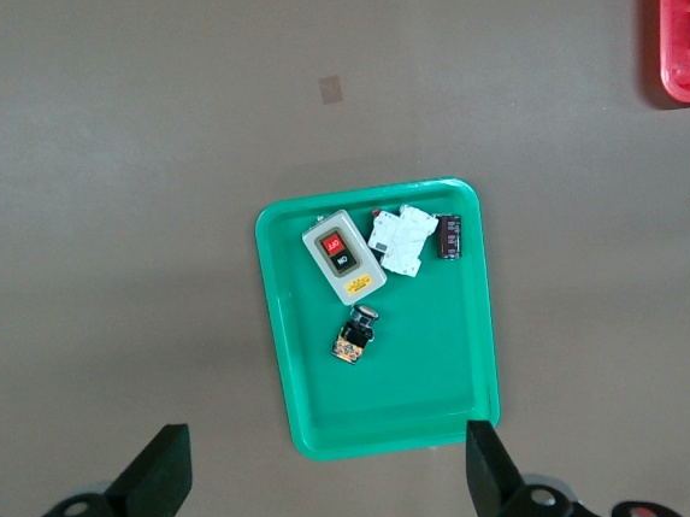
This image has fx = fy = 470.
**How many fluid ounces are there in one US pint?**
16 fluid ounces

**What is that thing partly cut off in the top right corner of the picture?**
Part of a red tray or bin

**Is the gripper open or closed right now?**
Open

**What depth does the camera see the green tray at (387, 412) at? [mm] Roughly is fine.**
611

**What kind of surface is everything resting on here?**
Everything rests on a plain, smooth grey-brown surface.

